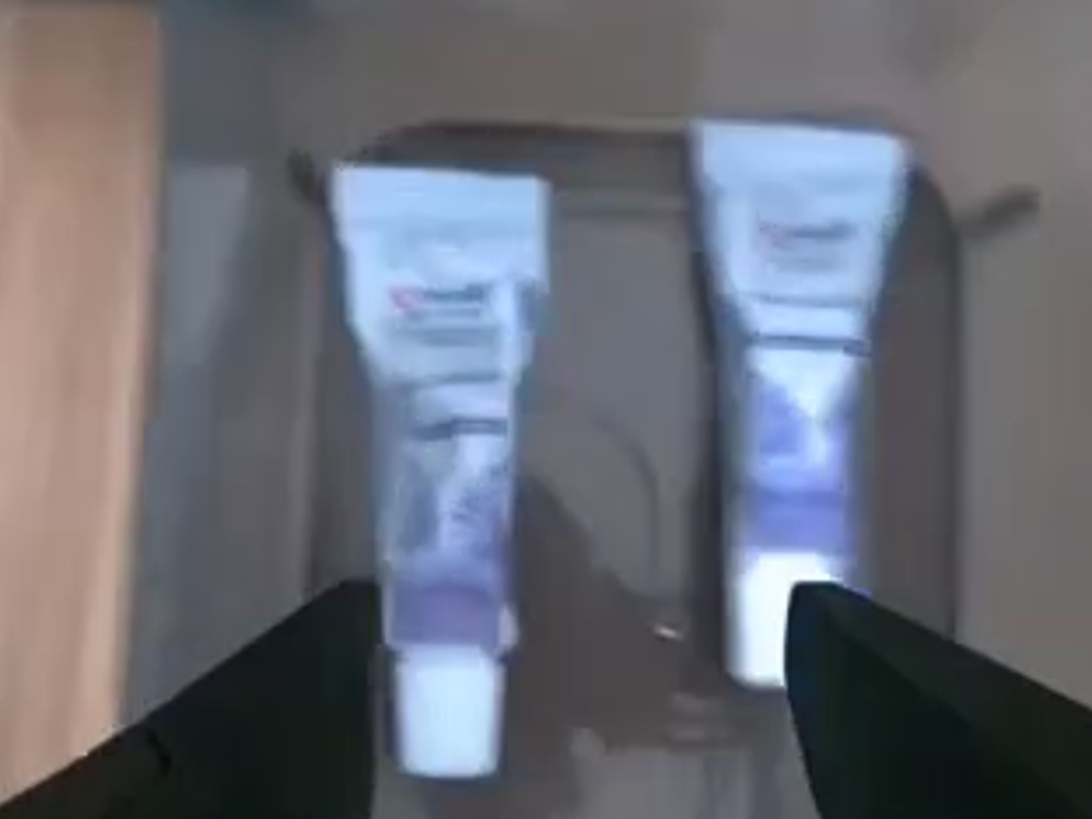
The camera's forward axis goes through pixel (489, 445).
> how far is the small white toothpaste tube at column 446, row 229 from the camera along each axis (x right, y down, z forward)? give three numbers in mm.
[-7, -36, 191]
